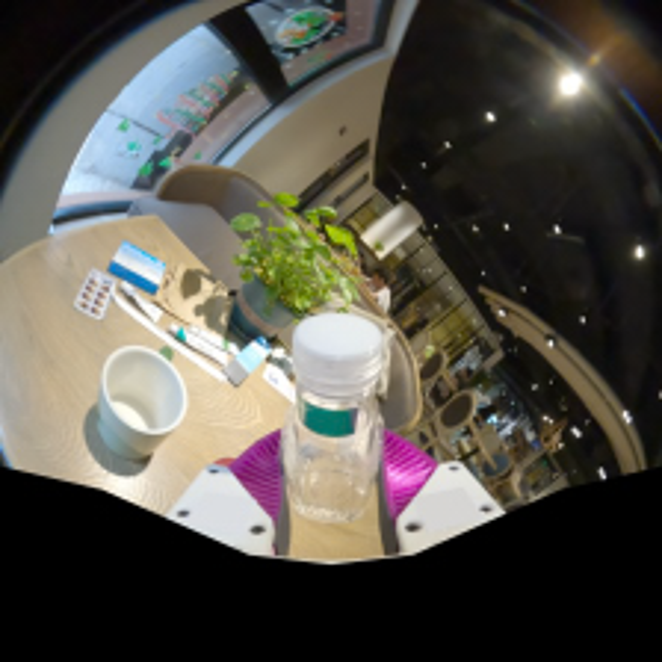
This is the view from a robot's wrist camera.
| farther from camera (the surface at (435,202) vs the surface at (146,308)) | the surface at (435,202) |
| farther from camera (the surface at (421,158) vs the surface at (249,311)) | the surface at (421,158) |
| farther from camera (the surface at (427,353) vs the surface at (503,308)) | the surface at (503,308) |
